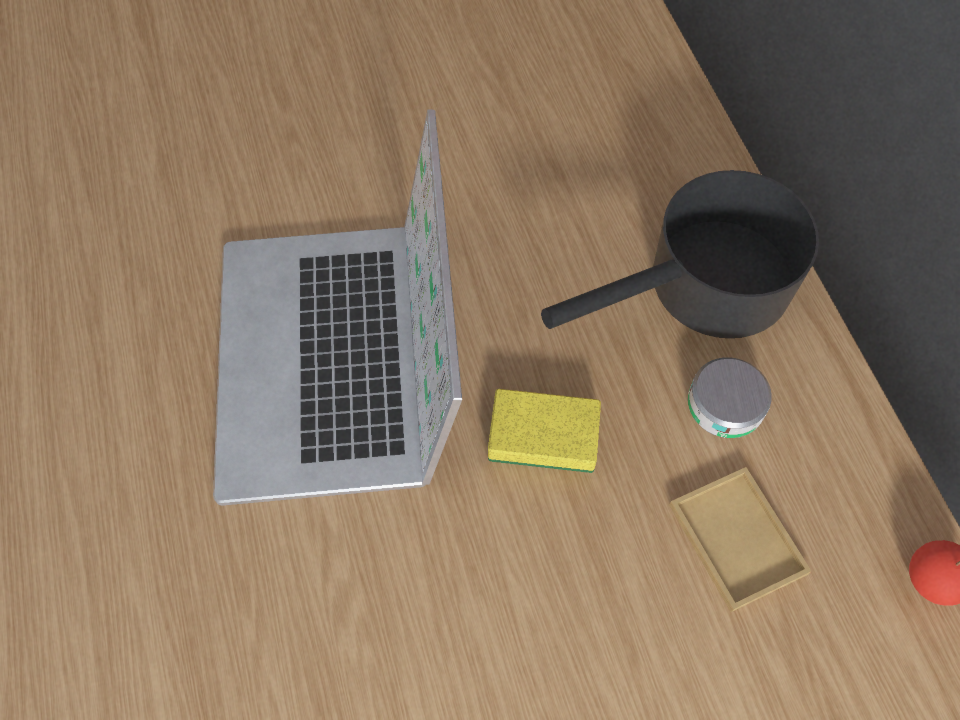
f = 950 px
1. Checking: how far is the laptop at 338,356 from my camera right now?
1073 mm.
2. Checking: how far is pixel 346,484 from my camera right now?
1002 mm.
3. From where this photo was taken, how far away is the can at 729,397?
1019 mm.
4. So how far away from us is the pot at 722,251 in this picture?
1144 mm.
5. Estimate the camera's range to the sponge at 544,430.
1009 mm.
